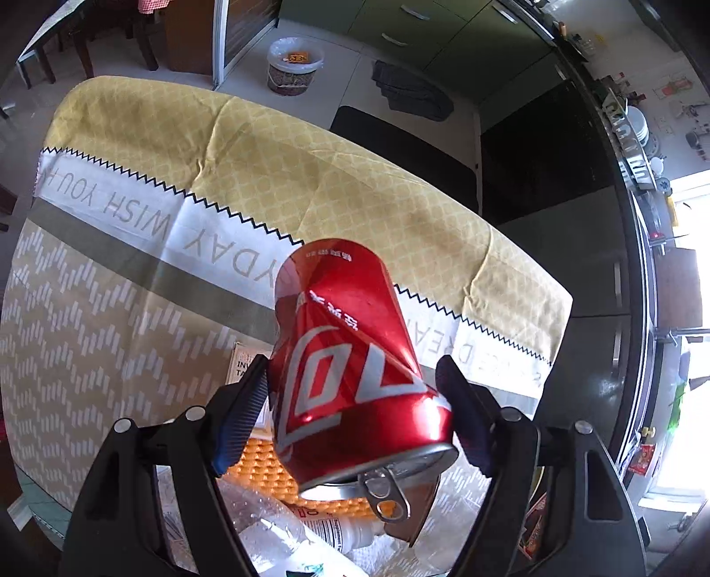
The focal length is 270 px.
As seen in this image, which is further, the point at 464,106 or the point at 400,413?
the point at 464,106

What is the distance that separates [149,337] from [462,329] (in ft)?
0.83

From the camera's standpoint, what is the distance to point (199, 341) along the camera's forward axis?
159mm

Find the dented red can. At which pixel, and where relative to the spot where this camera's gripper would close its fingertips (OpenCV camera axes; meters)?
(350, 355), offset (0.000, -0.015, -0.046)

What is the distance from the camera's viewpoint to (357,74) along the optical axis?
1.07 meters

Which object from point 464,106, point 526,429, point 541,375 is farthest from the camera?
point 464,106

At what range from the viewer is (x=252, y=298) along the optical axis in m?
0.17

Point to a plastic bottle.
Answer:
(284, 528)

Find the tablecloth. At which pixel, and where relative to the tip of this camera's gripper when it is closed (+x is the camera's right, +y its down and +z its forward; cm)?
(310, 186), offset (-2.9, -10.9, 5.2)

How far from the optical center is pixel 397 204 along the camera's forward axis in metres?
0.20

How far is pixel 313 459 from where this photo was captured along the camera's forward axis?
0.07 meters

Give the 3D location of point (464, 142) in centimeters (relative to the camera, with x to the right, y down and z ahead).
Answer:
(61.6, -81.7, 125.3)

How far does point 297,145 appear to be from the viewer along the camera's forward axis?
0.553 ft

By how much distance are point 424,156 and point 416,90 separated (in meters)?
0.48

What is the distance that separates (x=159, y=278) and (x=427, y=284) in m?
0.20

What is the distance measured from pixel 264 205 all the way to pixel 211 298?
0.07 metres

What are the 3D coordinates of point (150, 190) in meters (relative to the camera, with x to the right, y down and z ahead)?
(-0.148, -0.074, 0.150)

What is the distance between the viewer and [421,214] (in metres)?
0.20

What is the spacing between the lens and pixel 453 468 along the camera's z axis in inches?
8.73

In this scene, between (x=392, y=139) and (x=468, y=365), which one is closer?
(x=468, y=365)
